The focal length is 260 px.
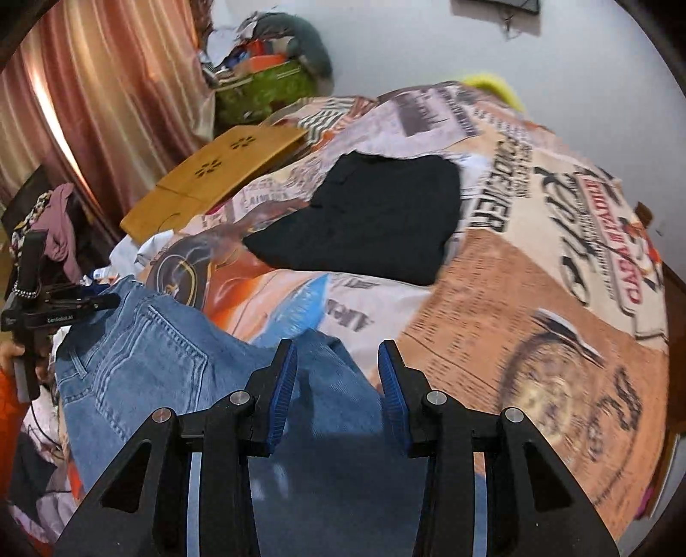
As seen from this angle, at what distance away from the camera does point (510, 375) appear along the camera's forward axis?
0.558ft

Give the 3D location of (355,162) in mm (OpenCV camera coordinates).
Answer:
(31, -203, 395)

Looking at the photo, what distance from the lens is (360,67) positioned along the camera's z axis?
3.492ft

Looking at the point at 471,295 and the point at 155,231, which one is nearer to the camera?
the point at 471,295

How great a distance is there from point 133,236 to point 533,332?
0.76m

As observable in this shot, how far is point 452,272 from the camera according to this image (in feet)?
0.74

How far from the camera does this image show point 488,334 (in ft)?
0.62

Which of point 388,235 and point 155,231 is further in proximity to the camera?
point 155,231

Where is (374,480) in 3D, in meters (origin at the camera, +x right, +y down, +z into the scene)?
(0.018, 0.091, 0.100)

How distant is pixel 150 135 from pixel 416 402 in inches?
65.75

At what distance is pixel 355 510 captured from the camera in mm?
91

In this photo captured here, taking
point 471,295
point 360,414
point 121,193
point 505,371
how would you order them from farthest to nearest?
point 121,193 > point 471,295 > point 505,371 > point 360,414

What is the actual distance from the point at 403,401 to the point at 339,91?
1.68 metres

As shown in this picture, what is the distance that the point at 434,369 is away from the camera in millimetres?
175

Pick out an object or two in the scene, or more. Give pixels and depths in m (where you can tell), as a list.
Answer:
- plain white wall (429, 47)
- printed bedspread (536, 300): 0.206 m
- green bag (262, 90): 1.056 m

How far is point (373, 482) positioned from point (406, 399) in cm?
6.0

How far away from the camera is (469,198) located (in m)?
0.29

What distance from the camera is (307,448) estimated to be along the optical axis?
11.1cm
